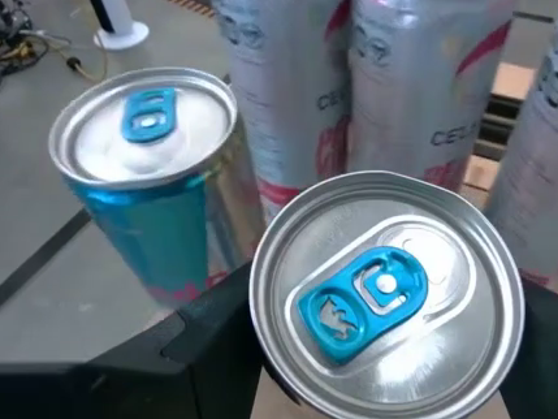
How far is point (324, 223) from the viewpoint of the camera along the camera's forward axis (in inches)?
3.43

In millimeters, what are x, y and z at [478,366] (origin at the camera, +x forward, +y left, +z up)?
(70, -35, -28)

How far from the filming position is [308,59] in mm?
160

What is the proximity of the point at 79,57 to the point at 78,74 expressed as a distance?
0.153 m

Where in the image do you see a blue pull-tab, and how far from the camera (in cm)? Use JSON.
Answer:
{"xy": [385, 290], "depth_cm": 7.8}

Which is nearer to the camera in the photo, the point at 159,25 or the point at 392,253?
the point at 392,253

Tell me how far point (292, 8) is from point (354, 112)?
0.051 meters

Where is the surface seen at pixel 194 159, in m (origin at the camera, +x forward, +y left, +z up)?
(0.114, 0.022, 0.013)

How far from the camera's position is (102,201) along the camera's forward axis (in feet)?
0.387

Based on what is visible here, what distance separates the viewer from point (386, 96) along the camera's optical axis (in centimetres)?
15.2

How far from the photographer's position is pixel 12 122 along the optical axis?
1994mm

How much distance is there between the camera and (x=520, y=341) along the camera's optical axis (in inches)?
2.84

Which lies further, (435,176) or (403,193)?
(435,176)

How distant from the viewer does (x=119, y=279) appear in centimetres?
141.3

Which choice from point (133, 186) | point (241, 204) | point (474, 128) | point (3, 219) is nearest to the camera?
point (133, 186)

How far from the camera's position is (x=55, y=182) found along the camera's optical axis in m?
1.727

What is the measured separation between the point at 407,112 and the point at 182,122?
0.080 meters

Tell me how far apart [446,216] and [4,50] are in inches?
111.77
